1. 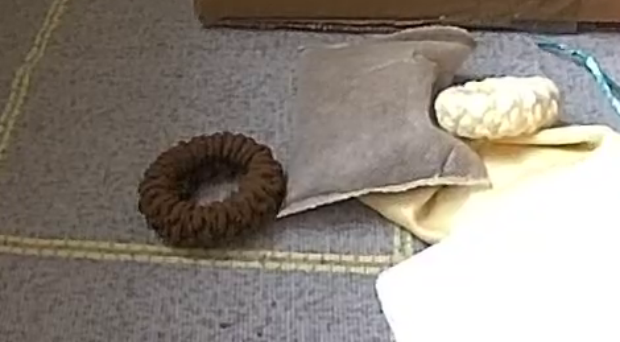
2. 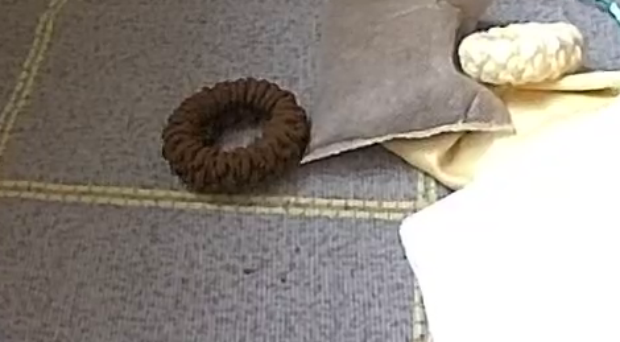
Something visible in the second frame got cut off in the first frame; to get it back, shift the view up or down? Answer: down
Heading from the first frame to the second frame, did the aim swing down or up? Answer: down
